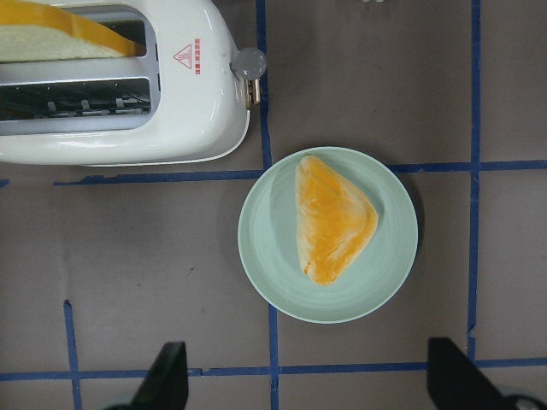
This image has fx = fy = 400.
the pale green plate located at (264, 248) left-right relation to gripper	Left.
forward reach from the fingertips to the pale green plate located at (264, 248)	29.8 centimeters.
